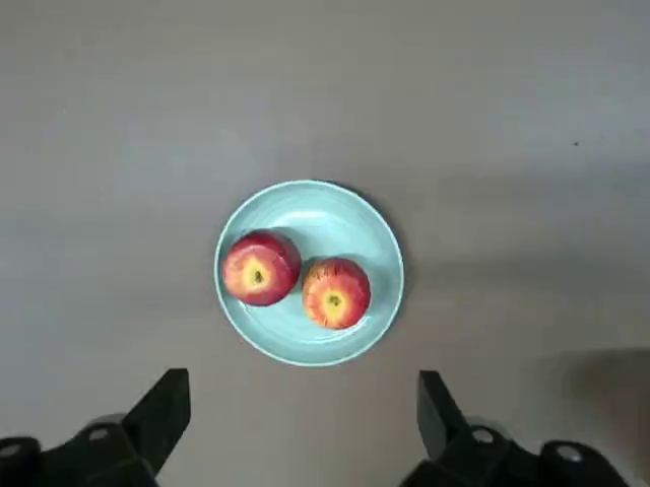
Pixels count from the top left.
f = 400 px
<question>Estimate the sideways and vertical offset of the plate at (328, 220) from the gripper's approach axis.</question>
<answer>right 0.6 centimetres / up 4.7 centimetres</answer>
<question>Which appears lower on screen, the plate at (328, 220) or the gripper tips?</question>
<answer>the gripper tips</answer>
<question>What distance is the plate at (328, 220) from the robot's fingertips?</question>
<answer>27.4 centimetres</answer>
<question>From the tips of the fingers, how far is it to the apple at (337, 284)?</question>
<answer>21.4 centimetres</answer>
